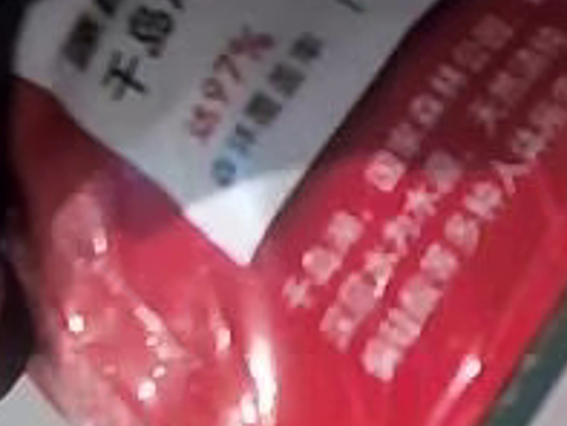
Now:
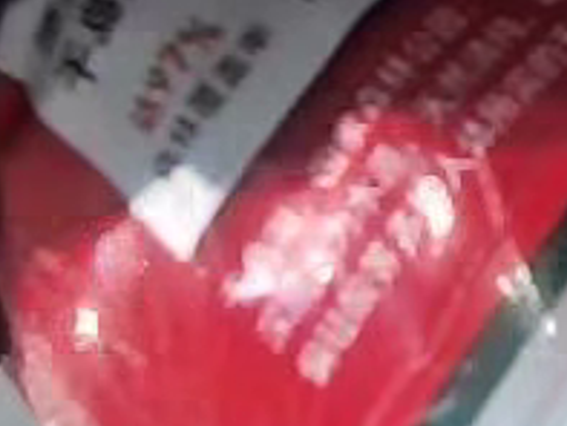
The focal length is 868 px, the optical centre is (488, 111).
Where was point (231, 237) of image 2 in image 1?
moved
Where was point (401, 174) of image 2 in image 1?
moved
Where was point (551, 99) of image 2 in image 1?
moved
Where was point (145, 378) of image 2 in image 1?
moved
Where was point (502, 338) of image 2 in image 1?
moved
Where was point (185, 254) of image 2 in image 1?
moved
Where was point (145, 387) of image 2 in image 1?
moved
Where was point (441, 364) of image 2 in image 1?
moved
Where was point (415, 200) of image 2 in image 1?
moved
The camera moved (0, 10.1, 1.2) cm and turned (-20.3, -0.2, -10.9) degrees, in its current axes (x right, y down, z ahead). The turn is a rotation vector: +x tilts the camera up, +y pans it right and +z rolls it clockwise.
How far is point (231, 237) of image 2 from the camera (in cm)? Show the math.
Match in image 1: it moved, so can't triangulate
Depth ≈ 6.7 cm
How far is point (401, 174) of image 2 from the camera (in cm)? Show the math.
Match in image 1: it moved, so can't triangulate
Depth ≈ 6.5 cm
